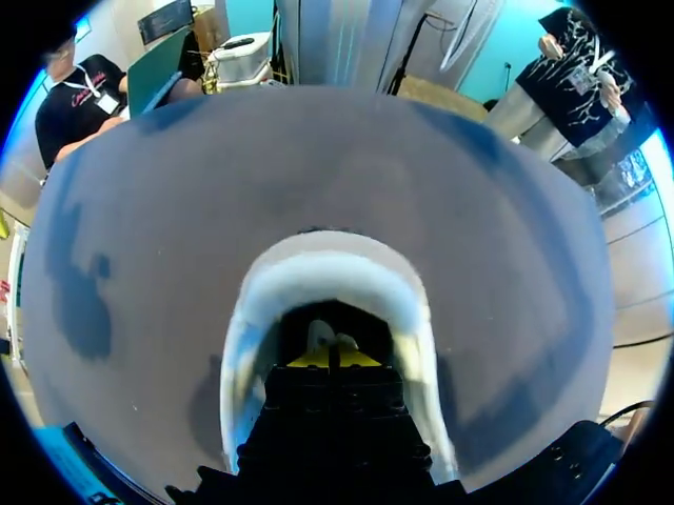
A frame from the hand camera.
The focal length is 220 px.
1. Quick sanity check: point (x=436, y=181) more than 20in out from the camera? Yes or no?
no
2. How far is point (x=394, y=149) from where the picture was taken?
8.1in
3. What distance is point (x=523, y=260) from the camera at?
7.4in
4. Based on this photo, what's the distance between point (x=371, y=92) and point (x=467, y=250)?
9.2in
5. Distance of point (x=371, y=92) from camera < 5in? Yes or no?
no
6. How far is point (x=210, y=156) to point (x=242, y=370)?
8.3in
